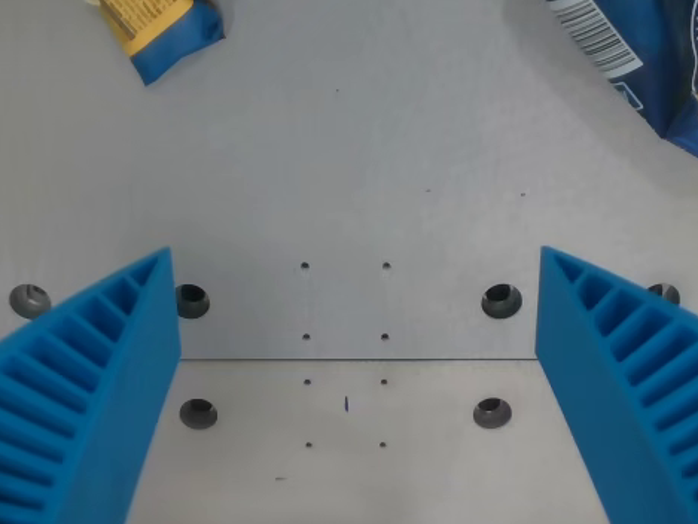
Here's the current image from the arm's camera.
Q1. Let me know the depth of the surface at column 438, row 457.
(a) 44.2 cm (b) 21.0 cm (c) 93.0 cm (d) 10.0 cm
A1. a

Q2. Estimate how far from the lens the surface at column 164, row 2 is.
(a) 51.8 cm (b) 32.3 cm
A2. b

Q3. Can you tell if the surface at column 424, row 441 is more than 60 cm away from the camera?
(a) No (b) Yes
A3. a

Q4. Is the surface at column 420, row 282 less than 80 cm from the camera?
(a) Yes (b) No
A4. a

